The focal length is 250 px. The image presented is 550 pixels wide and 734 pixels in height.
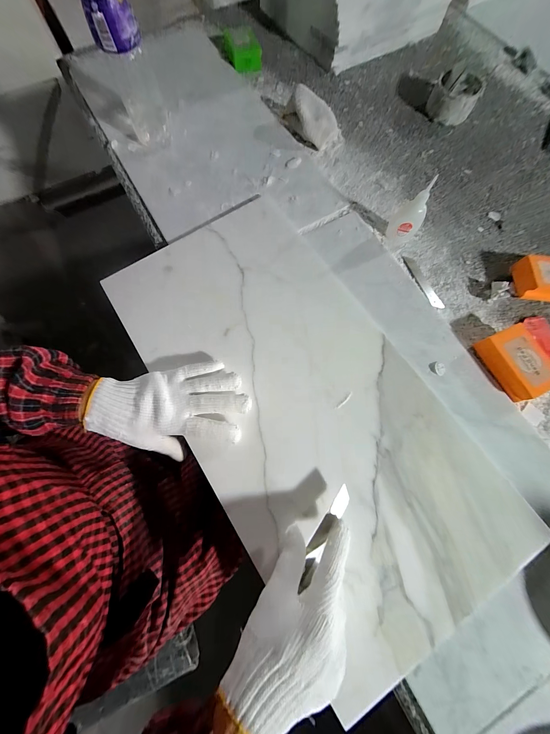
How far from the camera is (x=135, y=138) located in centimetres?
47.2

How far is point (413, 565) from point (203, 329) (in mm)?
389

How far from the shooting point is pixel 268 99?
50.3cm

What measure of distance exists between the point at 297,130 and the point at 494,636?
0.780 meters

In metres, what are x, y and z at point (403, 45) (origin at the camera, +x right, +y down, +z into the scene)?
(0.274, -0.687, 0.541)

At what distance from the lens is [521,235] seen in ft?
1.398

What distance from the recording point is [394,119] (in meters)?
0.489

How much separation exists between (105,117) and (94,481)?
2.190 feet

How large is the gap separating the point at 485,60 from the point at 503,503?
2.830 ft

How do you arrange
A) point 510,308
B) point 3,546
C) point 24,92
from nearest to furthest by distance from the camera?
1. point 3,546
2. point 510,308
3. point 24,92

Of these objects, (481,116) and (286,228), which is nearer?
(286,228)

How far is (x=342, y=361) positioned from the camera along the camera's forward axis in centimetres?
35.1

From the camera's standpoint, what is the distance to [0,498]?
0.583 ft

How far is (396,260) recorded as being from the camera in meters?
0.409

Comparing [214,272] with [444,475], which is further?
[214,272]

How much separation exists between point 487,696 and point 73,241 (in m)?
2.002

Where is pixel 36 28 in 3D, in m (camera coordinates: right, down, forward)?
(-0.855, -1.211, 0.907)

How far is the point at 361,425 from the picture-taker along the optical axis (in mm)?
327

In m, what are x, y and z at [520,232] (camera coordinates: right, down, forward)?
(0.415, -0.226, 0.428)

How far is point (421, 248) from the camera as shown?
417 millimetres

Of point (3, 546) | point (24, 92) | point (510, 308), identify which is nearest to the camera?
point (3, 546)

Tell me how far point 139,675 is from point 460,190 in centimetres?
96.3
